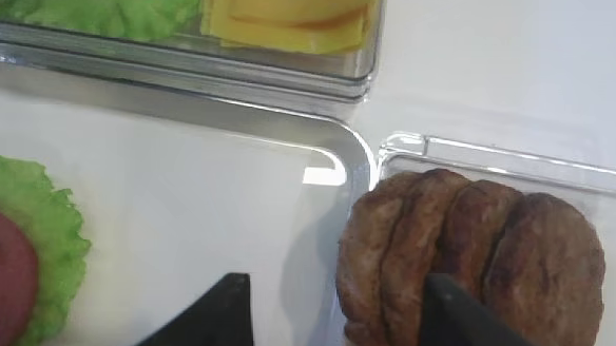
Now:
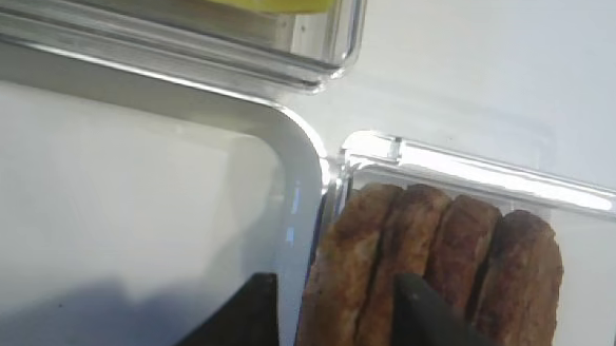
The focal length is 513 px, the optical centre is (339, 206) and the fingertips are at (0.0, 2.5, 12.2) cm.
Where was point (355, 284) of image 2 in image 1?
[377, 232]
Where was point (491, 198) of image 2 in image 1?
[516, 182]
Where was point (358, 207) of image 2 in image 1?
[387, 184]
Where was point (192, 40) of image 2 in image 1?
[271, 73]
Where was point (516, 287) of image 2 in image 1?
[524, 248]
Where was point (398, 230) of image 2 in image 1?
[414, 197]
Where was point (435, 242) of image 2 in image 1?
[449, 209]
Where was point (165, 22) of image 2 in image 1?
[254, 62]
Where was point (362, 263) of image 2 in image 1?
[384, 219]
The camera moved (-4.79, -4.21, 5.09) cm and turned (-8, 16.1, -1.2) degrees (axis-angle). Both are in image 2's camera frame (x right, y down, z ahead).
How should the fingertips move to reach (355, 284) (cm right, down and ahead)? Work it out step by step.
In image 1: (377, 232)
Lens distortion: small
Corrected for the turn = (377, 232) rotated by (8, -16.1, 1.2) degrees = (231, 159)
Parallax in y = 159 − 284 = -125 px
Pixels from centre = 159 − 206 = -47 px
Depth = (focal length × move down − pixels from centre × move ahead) ÷ parallax = (513 × (-4.21) − (-47) × 5.09) ÷ (-125) = (-2159.73 − (-239.23)) ÷ (-125) = -1920.5 ÷ (-125) = 15.4 cm
Right of the camera = (x − centre x) × depth ÷ focal length = (355 − 339) × 15.4 ÷ 513 = 0.5 cm
Down from the camera = (y − centre y) × depth ÷ focal length = (284 − 206) × 15.4 ÷ 513 = 2.3 cm
From the fingertips = (right, down, depth) − fingertips = (0.5, 2.3, 15.4) − (0.0, 2.5, 12.2) = (0.5, -0.2, 3.2) cm
If I closed now, would that point be between the fingertips? no
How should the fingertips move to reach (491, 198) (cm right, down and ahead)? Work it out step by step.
In image 1: (516, 182)
Lens distortion: small
Corrected for the turn = (516, 182) rotated by (8, -16.1, 1.2) degrees = (368, 114)
Parallax in x = 368 − 491 = -123 px
Pixels from centre = 368 − 339 = 29 px
Depth = (focal length × move right − pixels from centre × move ahead) ÷ parallax = (513 × (-4.79) − 29 × 5.09) ÷ (-123) = (-2457.27 − 147.61) ÷ (-123) = -2604.88 ÷ (-123) = 21.2 cm
Right of the camera = (x − centre x) × depth ÷ focal length = (491 − 339) × 21.2 ÷ 513 = 6.3 cm
Down from the camera = (y − centre y) × depth ÷ focal length = (198 − 206) × 21.2 ÷ 513 = -0.3 cm
From the fingertips = (right, down, depth) − fingertips = (6.3, -0.3, 21.2) − (0.0, 2.5, 12.2) = (6.3, -2.8, 9.0) cm
If I closed now, would that point be between the fingertips? no
